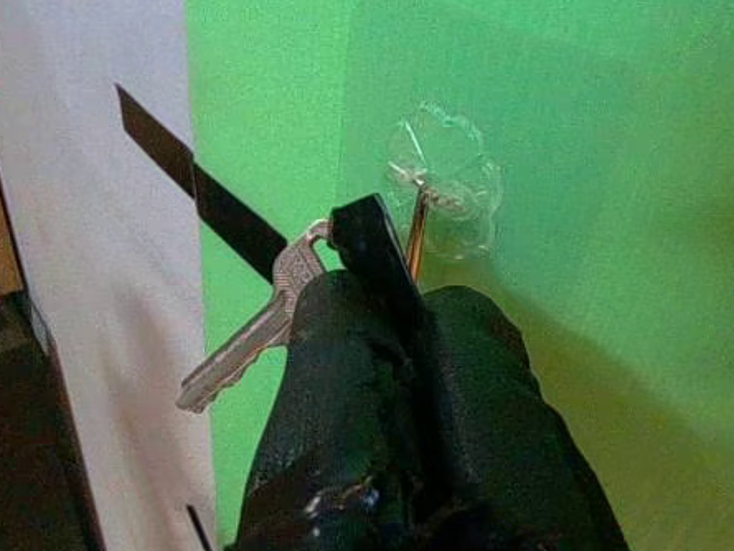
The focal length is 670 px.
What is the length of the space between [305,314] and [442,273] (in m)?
0.033

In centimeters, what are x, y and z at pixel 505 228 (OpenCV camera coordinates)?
(2.1, -0.7, 10.1)

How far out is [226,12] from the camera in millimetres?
144

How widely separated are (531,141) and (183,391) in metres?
0.087

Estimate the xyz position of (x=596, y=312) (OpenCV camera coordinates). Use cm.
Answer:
(3.1, 0.5, 9.2)

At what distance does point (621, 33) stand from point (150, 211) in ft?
0.625

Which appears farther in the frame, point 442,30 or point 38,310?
point 38,310

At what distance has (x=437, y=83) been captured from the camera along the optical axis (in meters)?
0.102

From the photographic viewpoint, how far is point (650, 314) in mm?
86

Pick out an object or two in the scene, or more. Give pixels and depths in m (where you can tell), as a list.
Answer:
- clear stick-on hook (439,183)
- keys (253,327): 0.127 m

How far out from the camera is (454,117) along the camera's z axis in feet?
0.333

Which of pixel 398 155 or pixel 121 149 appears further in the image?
pixel 121 149

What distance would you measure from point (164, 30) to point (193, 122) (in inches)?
1.02

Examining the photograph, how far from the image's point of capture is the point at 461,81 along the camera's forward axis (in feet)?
0.322

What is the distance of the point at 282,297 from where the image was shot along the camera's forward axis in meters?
0.124

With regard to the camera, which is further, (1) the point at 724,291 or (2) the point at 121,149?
(2) the point at 121,149

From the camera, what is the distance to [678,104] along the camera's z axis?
0.242 ft

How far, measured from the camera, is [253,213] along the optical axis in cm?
16.7
